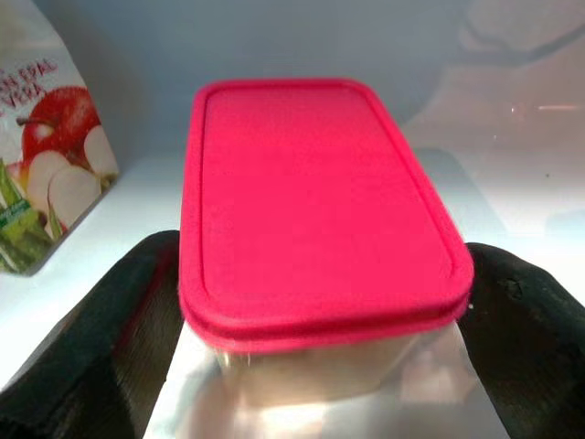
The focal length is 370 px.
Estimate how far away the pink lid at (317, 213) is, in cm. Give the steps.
Physical span ≈ 5.9 cm
Endpoints: (181, 218), (445, 210)
Span in the image = √((445 - 181)² + (218 - 210)²) = 264 px
Depth = focal length × physical span / span in the image = 370 × 5.9 / 264 = 8.3 cm
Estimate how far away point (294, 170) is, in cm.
9.0
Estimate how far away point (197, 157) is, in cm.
8.9
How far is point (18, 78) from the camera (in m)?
0.128
